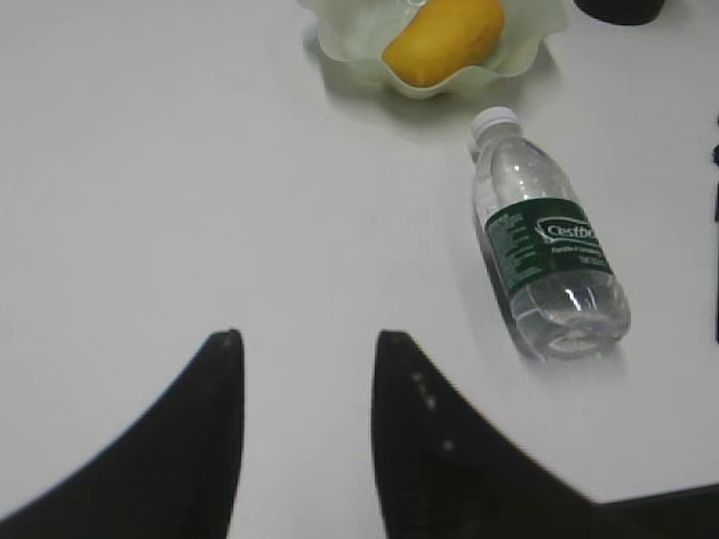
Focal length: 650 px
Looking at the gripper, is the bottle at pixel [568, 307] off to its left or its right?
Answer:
Looks like right.
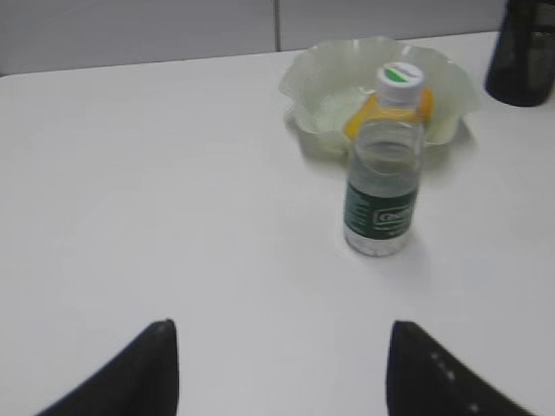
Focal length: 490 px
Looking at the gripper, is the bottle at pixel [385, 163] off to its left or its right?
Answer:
Looks like right.
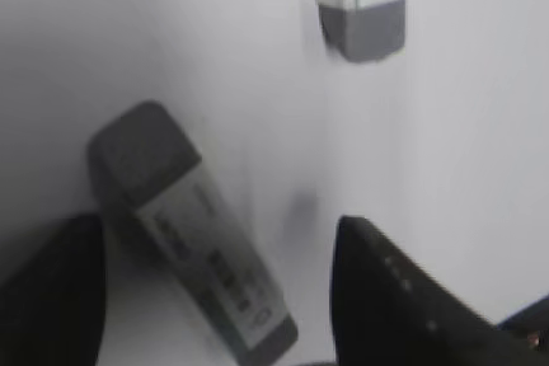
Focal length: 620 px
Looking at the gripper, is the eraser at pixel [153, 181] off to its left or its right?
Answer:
Looks like left.
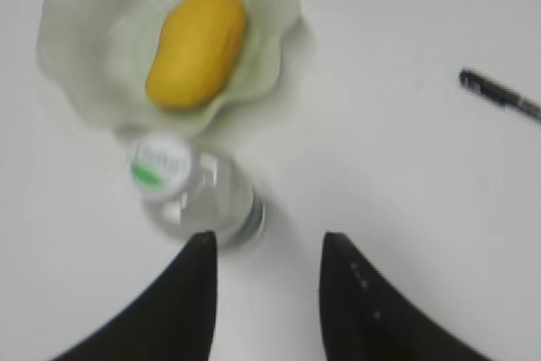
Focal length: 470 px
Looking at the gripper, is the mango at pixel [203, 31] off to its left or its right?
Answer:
Looks like left.
